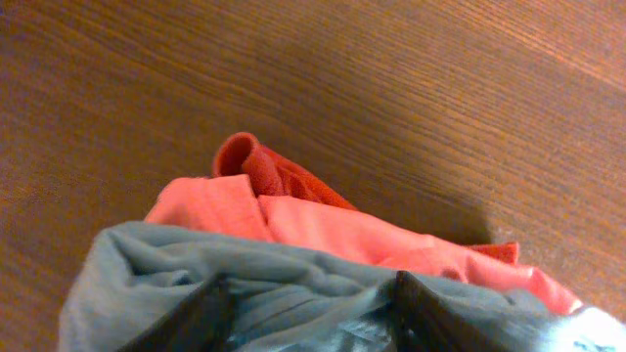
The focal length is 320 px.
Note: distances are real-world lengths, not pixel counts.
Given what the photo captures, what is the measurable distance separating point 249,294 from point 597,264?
219 millimetres

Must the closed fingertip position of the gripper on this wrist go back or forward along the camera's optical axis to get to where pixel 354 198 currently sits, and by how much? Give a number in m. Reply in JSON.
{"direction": "forward", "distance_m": 0.091}

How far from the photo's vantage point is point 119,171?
0.587 ft

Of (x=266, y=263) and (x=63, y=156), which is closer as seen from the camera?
(x=266, y=263)

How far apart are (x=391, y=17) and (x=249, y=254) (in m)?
0.167

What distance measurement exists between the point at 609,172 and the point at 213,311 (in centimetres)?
24.3

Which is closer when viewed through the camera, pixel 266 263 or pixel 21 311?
pixel 266 263

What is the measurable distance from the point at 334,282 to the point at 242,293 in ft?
0.087

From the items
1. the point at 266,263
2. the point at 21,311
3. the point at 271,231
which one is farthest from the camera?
the point at 21,311

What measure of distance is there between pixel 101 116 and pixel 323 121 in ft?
0.416

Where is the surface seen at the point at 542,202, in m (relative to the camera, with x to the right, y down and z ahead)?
(0.140, 0.016, 0.193)

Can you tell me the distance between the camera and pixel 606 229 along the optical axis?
19.5 cm

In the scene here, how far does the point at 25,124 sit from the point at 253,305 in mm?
182

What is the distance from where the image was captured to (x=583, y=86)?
19.6 centimetres

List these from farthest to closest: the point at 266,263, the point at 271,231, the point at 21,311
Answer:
the point at 21,311, the point at 271,231, the point at 266,263

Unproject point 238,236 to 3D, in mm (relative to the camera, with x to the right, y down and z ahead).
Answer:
(-26, 20, 109)

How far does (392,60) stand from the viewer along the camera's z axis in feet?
0.623

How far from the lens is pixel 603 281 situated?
0.194 m

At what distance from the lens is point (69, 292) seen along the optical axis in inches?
6.91

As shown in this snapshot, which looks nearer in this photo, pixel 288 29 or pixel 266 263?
pixel 266 263

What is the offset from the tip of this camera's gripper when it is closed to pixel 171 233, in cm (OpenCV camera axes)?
(-4.4, -1.6, 0.5)

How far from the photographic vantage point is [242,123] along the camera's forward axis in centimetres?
18.4

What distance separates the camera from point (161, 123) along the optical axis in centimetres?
18.1

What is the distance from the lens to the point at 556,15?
19.6 centimetres

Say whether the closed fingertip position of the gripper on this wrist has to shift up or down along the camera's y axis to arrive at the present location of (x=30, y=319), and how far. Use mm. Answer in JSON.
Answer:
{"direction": "down", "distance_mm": 45}

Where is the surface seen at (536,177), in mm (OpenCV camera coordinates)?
(136, 0, 193)

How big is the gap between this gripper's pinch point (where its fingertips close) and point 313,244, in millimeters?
21
